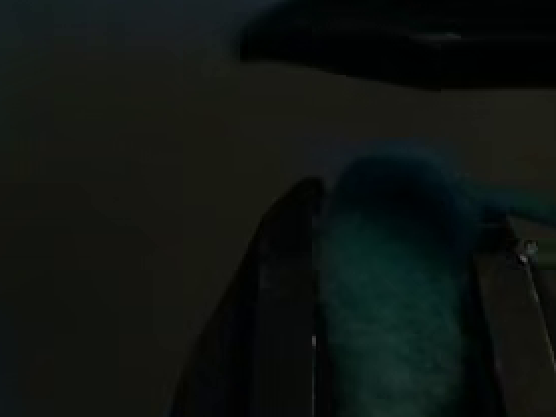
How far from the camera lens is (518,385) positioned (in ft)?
0.239

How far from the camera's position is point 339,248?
0.297 feet

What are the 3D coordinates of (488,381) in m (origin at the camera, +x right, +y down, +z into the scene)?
(0.019, 0.016, 0.075)

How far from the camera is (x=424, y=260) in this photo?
90mm

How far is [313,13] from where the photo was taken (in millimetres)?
101

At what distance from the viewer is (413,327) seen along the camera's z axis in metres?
0.082

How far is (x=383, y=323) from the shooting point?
82 mm

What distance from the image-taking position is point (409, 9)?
9.9 cm

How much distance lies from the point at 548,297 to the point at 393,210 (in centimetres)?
2.1

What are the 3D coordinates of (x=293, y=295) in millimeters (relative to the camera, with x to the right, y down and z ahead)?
(2, 9, 83)

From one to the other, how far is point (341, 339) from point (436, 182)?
25 mm

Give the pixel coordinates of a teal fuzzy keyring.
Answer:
[393, 331]

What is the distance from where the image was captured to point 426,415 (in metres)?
0.075
